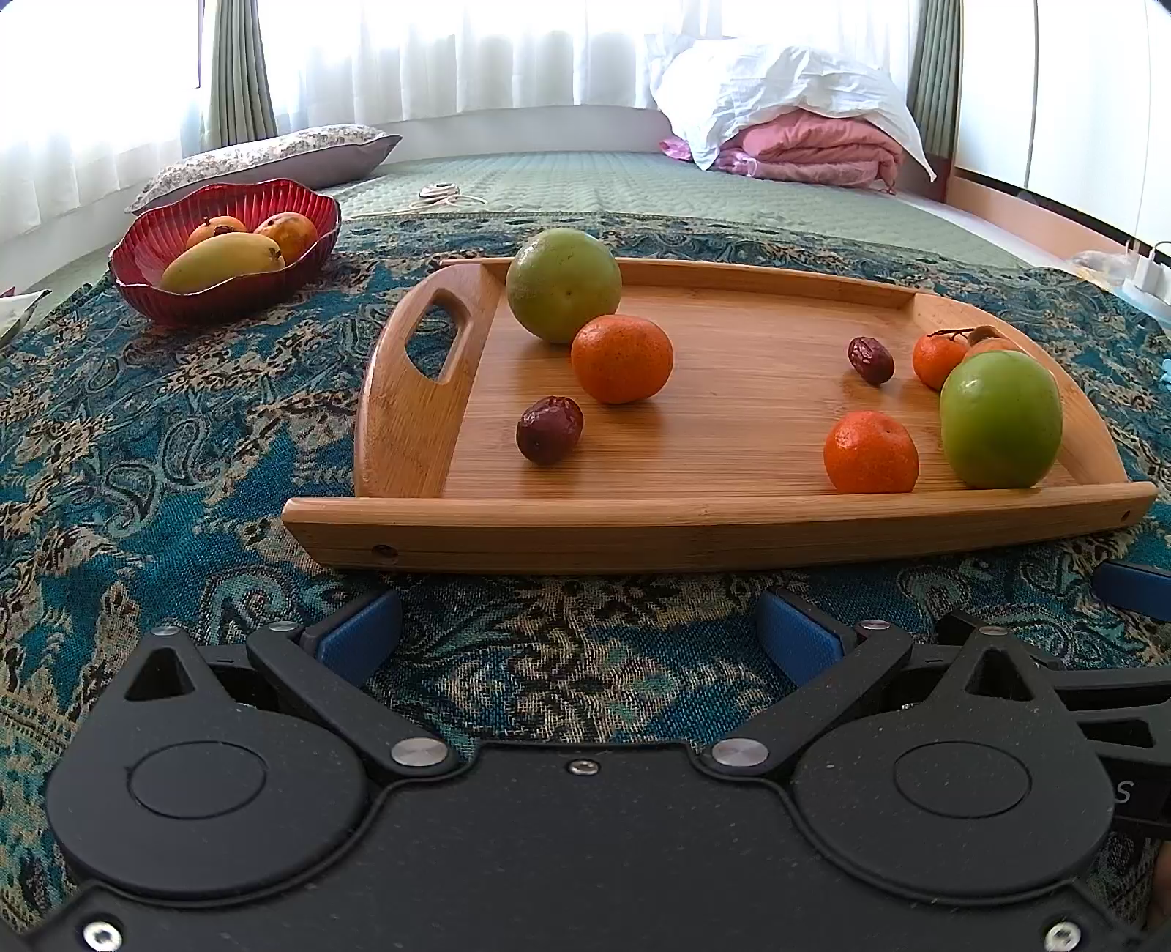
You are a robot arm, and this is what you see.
[request] Stitching this image onto the right end of a panorama, would the grey pillow at column 279, row 158 sit nearer the stitch line than the far edge?
[reply] Yes.
[request] If you stood facing the lens, would the big green apple at column 1001, row 419 be on your right compared to the dark red date at column 550, row 429?
[reply] No.
[request] To put the small stemmed tangerine at column 937, row 359 at the image centre by turning the camera, should the camera turn right or left?
[reply] Right.
[request] If the small stemmed tangerine at column 937, row 359 and the dark red date at column 550, row 429 traded places in a tray, with the small stemmed tangerine at column 937, row 359 moving to where the dark red date at column 550, row 429 is, which way in the image would the small stemmed tangerine at column 937, row 359 move, right or left?
[reply] Left.
